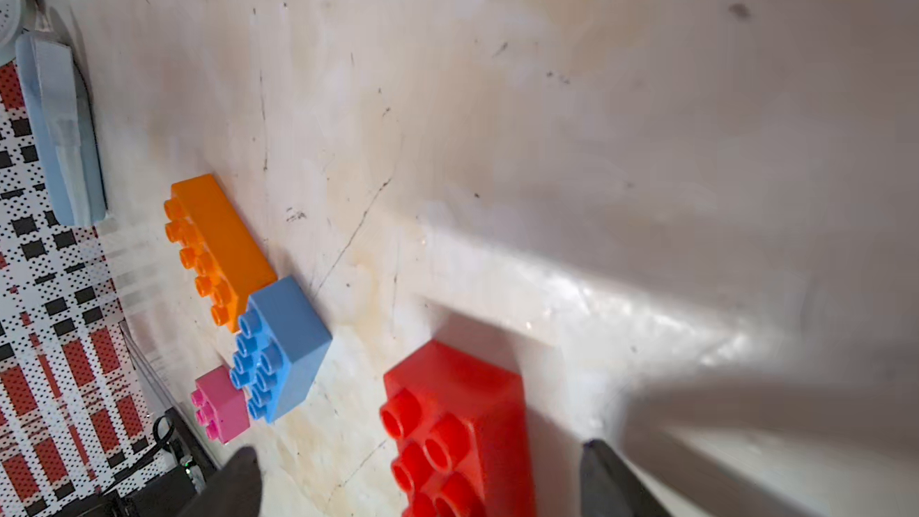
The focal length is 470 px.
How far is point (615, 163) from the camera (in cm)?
8.5
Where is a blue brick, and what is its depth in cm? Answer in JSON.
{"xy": [281, 332], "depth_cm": 18.1}
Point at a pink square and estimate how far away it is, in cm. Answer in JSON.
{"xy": [221, 404], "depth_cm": 29.7}
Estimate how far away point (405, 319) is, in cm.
14.7
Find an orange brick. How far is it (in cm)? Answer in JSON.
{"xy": [221, 250], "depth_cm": 20.6}
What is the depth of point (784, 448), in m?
0.079
